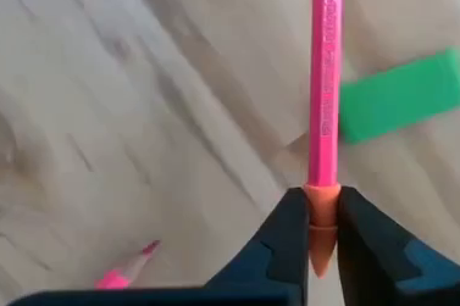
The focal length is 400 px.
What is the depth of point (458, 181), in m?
0.15
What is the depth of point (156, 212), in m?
0.13
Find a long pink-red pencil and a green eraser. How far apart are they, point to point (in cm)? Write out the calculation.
Long pink-red pencil: at (321, 187), depth ≈ 9.7 cm
Green eraser: at (416, 90), depth ≈ 13.5 cm
Offset across the image ≈ 4.6 cm
Depth offset = 13.5 - 9.7 = 3.8 cm
Distance = sqrt(offset across the image^2 + depth offset^2) = sqrt(4.6^2 + 3.8^2) = 6.0 cm
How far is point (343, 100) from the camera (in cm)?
13.2
